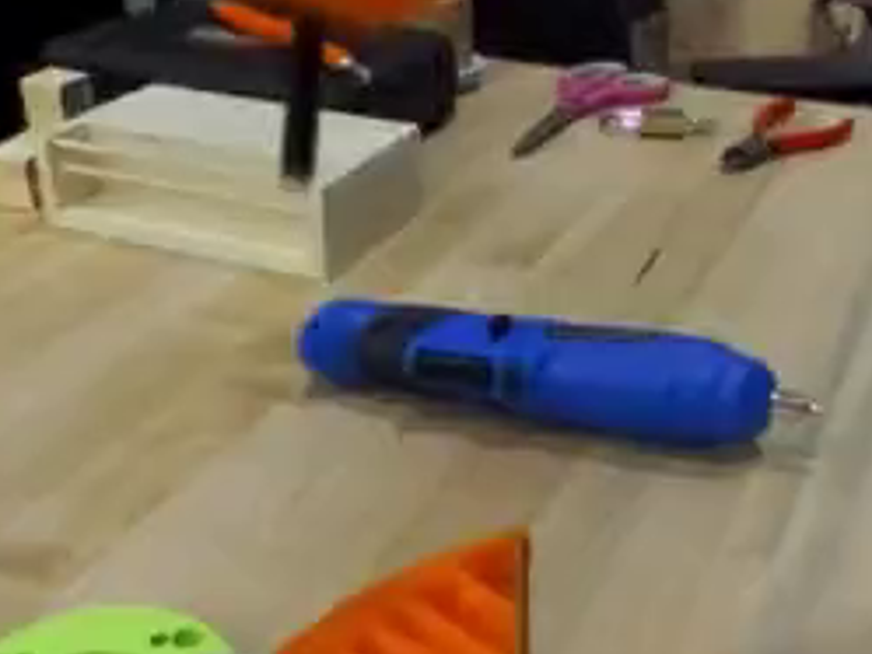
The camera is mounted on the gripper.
Length of the screwdriver? Write numbers in words.
twenty-three centimetres
For my lab report, what is the width of the screwdriver? Write numbers in words.
four centimetres
How far away does the screwdriver sit from the point where this was shot? Write numbers in words.
fifty-one centimetres
